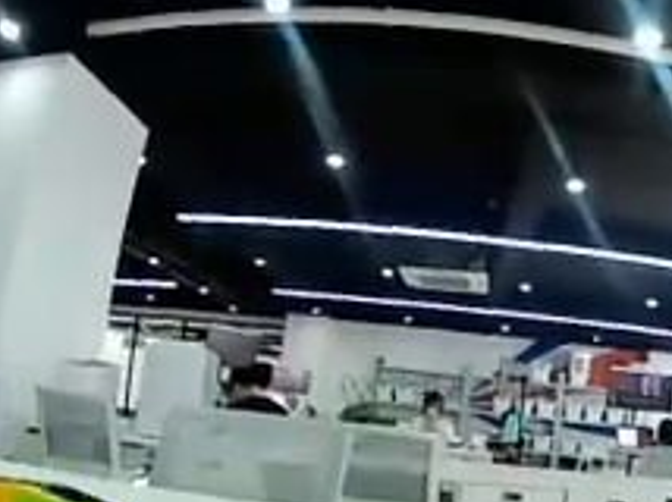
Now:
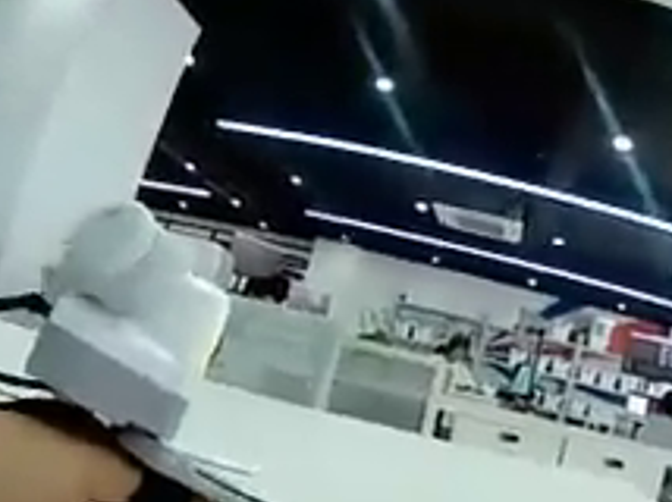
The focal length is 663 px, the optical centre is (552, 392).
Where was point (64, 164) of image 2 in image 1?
[37, 281]
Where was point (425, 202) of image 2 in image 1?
[390, 267]
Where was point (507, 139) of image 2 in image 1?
[461, 196]
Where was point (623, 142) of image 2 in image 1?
[576, 184]
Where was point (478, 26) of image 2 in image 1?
[421, 92]
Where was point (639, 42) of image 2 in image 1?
[578, 87]
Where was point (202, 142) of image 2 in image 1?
[164, 237]
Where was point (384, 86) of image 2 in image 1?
[335, 162]
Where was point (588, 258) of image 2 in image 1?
[557, 298]
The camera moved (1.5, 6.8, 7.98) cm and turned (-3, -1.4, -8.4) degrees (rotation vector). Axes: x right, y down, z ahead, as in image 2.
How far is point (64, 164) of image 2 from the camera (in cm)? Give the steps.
Same point in image 1: (37, 281)
Lens distortion: too large to triangulate
Estimated depth ≈ 231.5 cm
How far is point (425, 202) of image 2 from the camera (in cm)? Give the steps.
Same point in image 1: (390, 267)
Lens distortion: too large to triangulate
Estimated depth ≈ 514.9 cm
